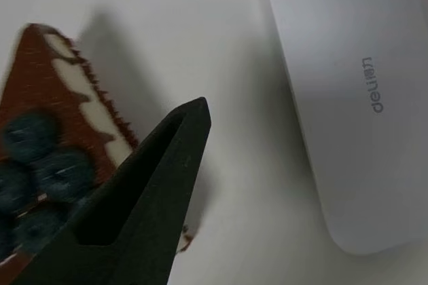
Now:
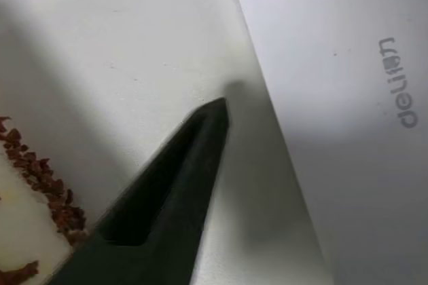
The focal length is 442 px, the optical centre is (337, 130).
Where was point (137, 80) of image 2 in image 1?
[193, 76]
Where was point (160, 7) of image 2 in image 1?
[214, 28]
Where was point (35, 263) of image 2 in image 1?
hidden
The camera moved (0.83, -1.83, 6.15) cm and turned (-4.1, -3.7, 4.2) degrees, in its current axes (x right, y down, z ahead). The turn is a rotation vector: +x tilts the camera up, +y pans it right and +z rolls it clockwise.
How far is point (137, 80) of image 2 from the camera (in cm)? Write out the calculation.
Same point in image 1: (193, 76)
Lens distortion: small
Without the rotation = (193, 76) rotated by (4.1, 3.7, -4.2) degrees = (218, 55)
Shift in x = 218 - 137 = 81 px
Pixels from centre = 218 - 337 = -119 px
Depth = (focal length * move right - pixels from centre * move ahead) / shift = (442 * 0.83 - (-119) * 6.15) / 81 = (366.86 - (-731.85)) / 81 = 1098.71 / 81 = 13.6 cm
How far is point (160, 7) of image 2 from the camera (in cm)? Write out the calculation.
Same point in image 1: (214, 28)
Lens distortion: small
Without the rotation = (214, 28) rotated by (4.1, 3.7, -4.2) degrees = (234, 4)
Shift in x = 234 - 160 = 74 px
Pixels from centre = 234 - 337 = -103 px
Depth = (focal length * move right - pixels from centre * move ahead) / shift = (442 * 0.83 - (-103) * 6.15) / 74 = (366.86 - (-633.45)) / 74 = 1000.31 / 74 = 13.5 cm
